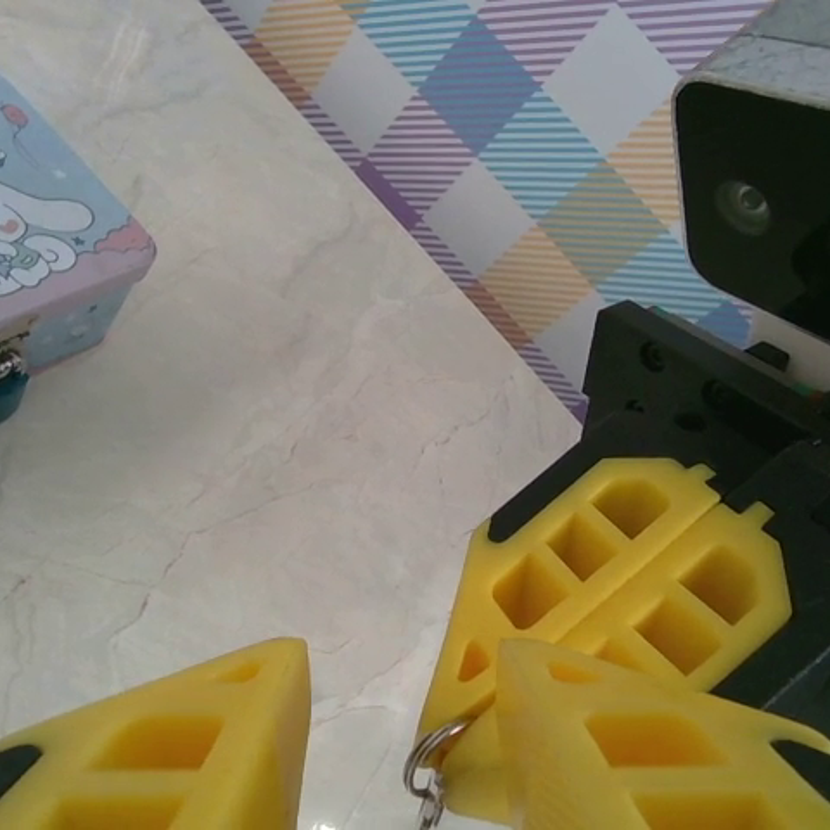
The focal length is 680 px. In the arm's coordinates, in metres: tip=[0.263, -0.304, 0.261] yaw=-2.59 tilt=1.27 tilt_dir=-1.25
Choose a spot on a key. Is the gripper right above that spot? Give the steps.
Key: pixel (434, 765)
Spot straight below the gripper: below the image
Gap right in the image ~ 0.015 m
Gap up in the image ~ -0.006 m, ignoring height (the point only appears above the landing spot because of the viewpoint)
Image right, in the arm's axes = (cos(yaw), sin(yaw)) = (cos(-2.59), sin(-2.59)) = (-0.852, -0.524)
Image up, in the arm's axes = (-sin(yaw), cos(yaw)) = (0.524, -0.852)
Move = gap right * image right + gap up * image up = 0.015 * (-0.852, -0.524) + (-0.006) * (0.524, -0.852) = (-0.016, -0.003) m
Goal = tip + move = (0.263, -0.304) + (-0.016, -0.003) = (0.247, -0.307) m
Distance to move = sqrt((-0.016)**2 + (-0.003)**2) = 0.016 m
Lined up (within 0.02 m)? 0.016 < 0.02, so yes
